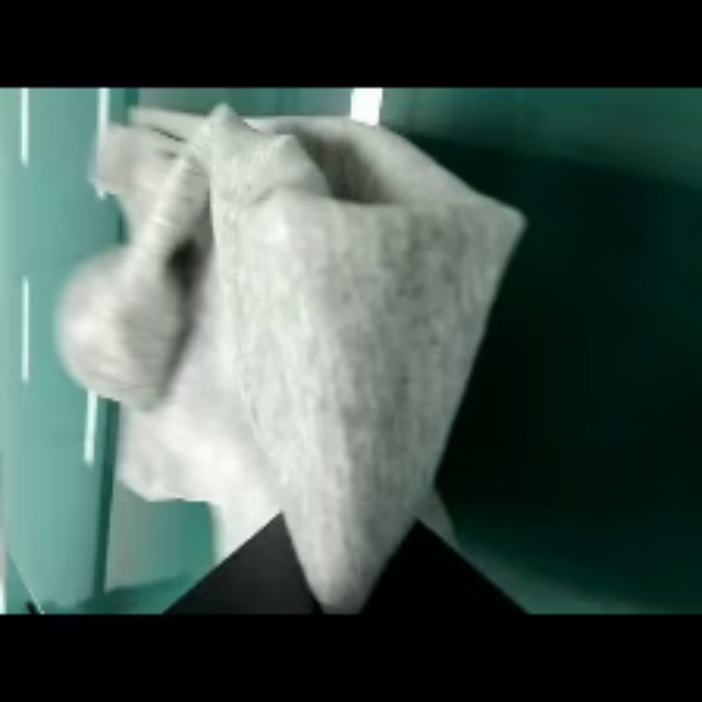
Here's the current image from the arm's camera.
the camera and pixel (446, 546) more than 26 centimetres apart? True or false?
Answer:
false
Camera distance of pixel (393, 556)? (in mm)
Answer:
Pixel (393, 556) sits about 121 millimetres away.
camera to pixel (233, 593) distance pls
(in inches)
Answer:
4.3 inches or so.
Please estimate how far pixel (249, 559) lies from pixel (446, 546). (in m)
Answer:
Approximately 0.035 metres.
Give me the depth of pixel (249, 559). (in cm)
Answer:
The depth is 12.3 centimetres.
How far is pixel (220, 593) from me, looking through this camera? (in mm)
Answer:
Estimated at 110 millimetres.
